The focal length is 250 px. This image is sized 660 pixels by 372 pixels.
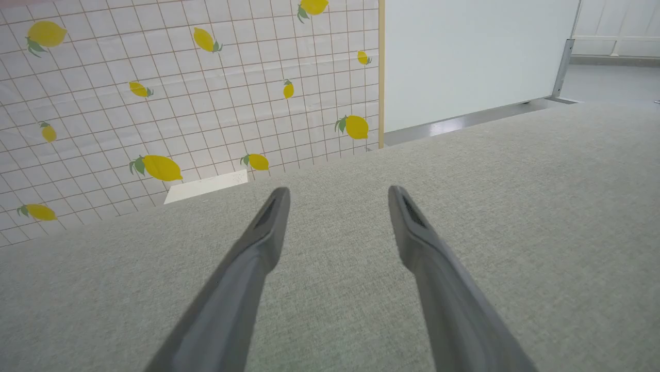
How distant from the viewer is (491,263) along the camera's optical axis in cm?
15.8

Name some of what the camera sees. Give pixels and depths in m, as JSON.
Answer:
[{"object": "white panel", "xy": [464, 57], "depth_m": 1.080}, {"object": "lemon-print wall", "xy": [180, 103], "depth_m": 0.657}]

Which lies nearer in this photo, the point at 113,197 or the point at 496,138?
the point at 496,138

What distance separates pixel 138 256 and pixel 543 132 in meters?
0.477

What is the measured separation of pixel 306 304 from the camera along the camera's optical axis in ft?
0.484

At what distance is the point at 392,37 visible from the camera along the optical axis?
933 millimetres

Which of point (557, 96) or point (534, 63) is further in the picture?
point (557, 96)

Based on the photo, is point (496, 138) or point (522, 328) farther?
point (496, 138)

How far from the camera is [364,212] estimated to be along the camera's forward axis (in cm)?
21.7

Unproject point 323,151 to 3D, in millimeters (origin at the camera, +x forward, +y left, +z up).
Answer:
(860, 18, 87)

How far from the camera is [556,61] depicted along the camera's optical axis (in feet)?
4.178

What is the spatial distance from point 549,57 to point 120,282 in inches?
70.78

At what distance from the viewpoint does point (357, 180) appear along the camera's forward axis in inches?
10.61

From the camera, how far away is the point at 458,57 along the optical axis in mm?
1070

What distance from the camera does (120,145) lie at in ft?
2.150

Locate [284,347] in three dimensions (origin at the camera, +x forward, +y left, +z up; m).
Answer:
(0.127, 0.022, -0.087)

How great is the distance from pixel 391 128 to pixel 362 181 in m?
0.918

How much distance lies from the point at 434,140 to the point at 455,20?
3.048 ft
